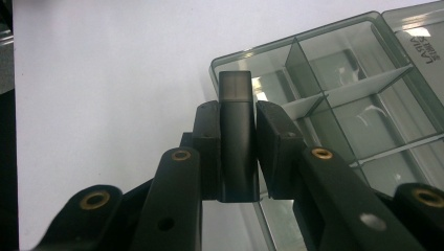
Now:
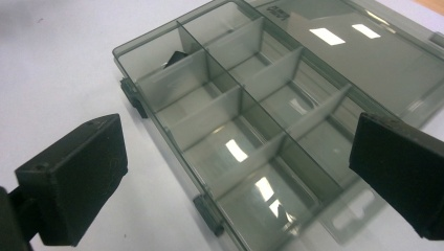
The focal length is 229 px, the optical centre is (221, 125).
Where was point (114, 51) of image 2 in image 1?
[213, 62]
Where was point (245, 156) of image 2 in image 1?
hidden
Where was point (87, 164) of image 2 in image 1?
on the gripper
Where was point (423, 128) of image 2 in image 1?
out of view
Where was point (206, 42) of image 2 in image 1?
[314, 59]
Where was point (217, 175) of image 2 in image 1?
[291, 236]
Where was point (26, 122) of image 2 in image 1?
[102, 104]
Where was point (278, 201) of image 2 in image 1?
out of view
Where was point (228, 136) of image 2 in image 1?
hidden
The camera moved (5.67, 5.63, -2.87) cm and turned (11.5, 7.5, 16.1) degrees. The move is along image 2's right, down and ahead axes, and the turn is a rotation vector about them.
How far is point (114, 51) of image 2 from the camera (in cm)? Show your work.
In image 1: (213, 62)
Lens distortion: small
Corrected for the turn = (213, 62) rotated by (-11.5, -7.5, -16.1) degrees = (173, 117)
Shift in y = 117 - 51 = 66 px
Pixels from centre = 117 - 125 = -8 px
Depth = (focal length × move down - pixels from centre × move ahead) / shift = (229 × 5.63 - (-8) × (-2.87)) / 66 = (1289.27 - 22.96) / 66 = 1266.31 / 66 = 19.2 cm
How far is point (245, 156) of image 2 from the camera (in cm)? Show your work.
In image 1: hidden, so can't triangulate
Depth ≈ 18.3 cm
